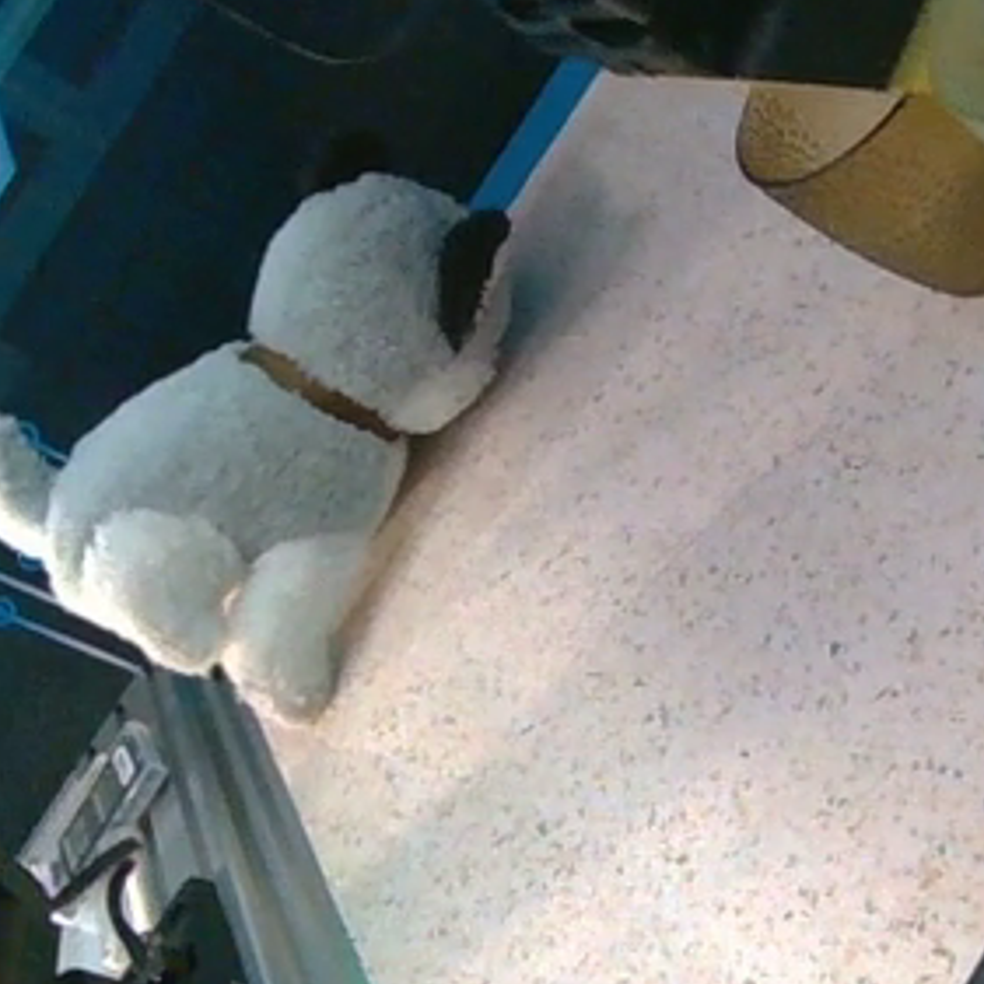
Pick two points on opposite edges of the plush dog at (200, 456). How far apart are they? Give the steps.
True size ≈ 23.8 cm
Opposite edges: (112, 632), (360, 141)
Apparent size = sqrt((360 - 112)^2 + (632 - 141)^2) = 550 px
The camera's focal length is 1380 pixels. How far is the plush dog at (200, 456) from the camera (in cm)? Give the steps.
Depth = focal length * true size / apparent size = 1380 * 23.8 / 550 = 59.7 cm
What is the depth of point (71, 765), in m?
0.791
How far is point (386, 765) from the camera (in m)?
0.536
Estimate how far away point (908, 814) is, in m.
0.342
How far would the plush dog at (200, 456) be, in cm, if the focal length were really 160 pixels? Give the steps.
Depth = focal length * true size / apparent size = 160 * 23.8 / 550 = 6.9 cm
